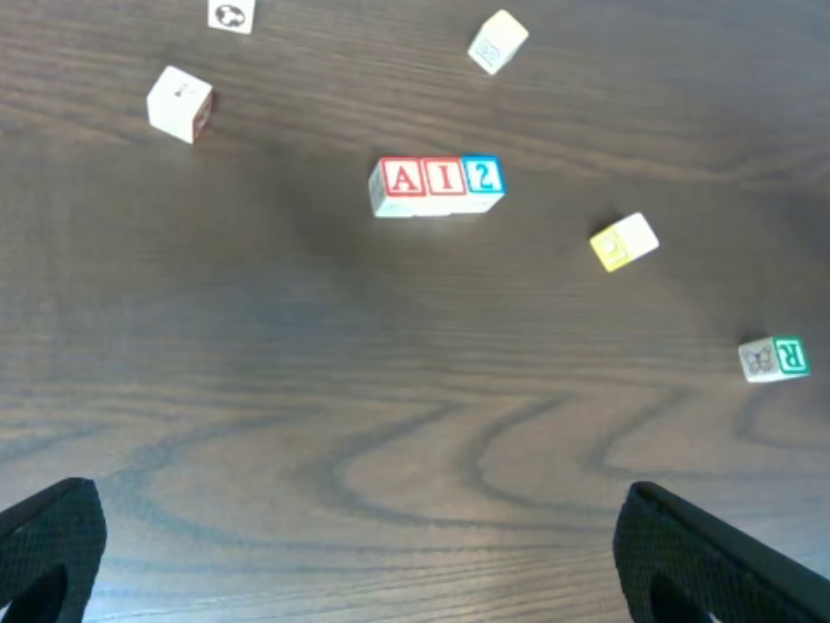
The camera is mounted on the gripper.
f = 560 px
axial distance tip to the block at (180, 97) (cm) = 30.2
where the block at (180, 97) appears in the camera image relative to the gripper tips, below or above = above
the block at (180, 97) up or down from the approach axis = up
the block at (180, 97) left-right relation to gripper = left
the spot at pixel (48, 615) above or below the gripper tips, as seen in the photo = below
